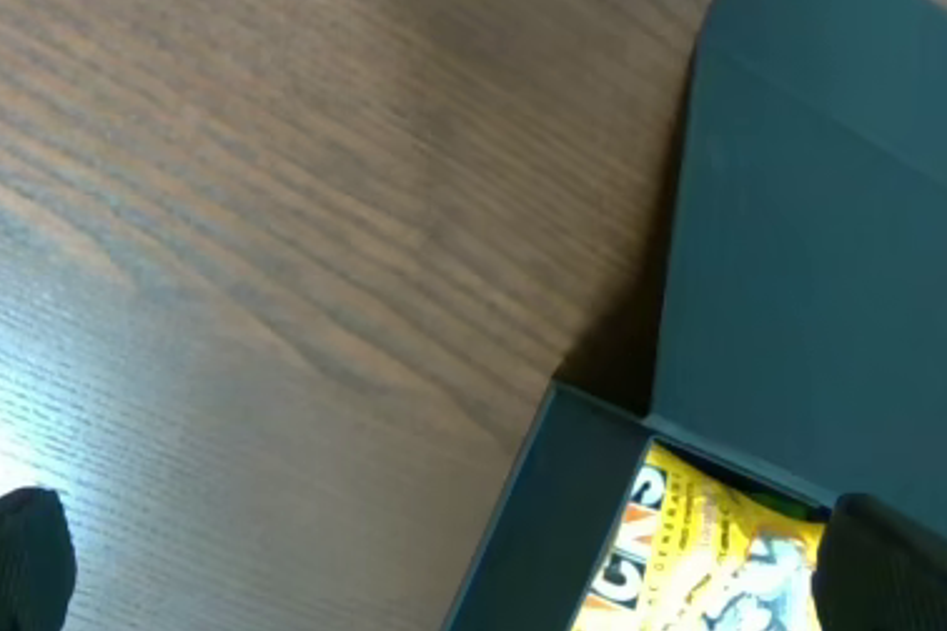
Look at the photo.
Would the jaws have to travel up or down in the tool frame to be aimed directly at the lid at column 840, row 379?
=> Down.
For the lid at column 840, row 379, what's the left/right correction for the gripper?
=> Right by 158 millimeters.
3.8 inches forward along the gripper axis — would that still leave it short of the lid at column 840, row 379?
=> Yes.
